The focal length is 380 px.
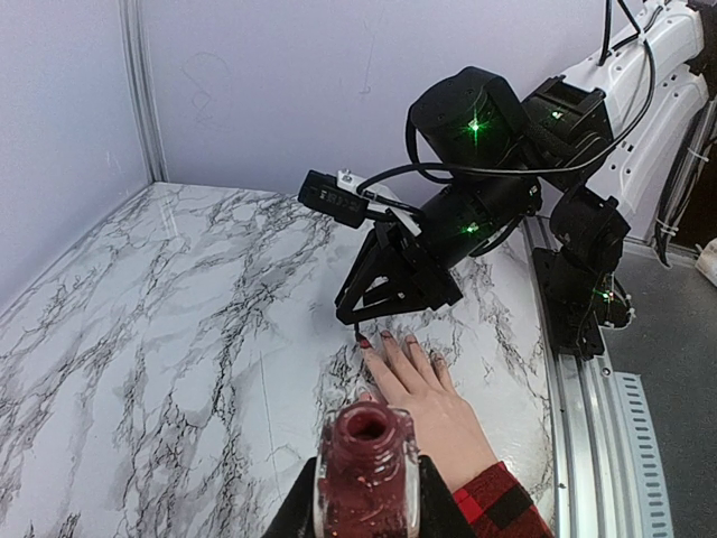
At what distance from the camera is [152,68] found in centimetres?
58.3

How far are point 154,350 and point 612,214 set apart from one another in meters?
0.503

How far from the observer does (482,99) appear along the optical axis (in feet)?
0.718

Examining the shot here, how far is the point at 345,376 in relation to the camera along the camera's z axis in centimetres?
35.2

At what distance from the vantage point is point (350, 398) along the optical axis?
33.3 cm

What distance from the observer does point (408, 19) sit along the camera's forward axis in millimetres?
474

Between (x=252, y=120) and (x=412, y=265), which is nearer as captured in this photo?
(x=412, y=265)

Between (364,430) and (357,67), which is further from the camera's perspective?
(357,67)

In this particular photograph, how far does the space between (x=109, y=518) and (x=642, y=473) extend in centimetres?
47.6

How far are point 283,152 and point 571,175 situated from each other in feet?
1.699

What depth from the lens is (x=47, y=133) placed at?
1.404ft

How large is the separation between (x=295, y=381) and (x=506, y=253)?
0.346m

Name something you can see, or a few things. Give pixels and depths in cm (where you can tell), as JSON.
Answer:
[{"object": "marble worktop", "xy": [168, 336], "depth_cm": 37.7}, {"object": "open dark-red glass polish bottle", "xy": [364, 454]}]

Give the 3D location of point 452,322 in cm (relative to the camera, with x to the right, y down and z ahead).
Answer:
(9.6, 5.1, 41.0)

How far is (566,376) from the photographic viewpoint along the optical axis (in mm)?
355

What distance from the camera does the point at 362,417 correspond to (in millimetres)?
68

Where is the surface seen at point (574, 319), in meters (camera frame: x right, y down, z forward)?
(0.250, 0.052, 0.405)

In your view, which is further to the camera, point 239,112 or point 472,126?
point 239,112
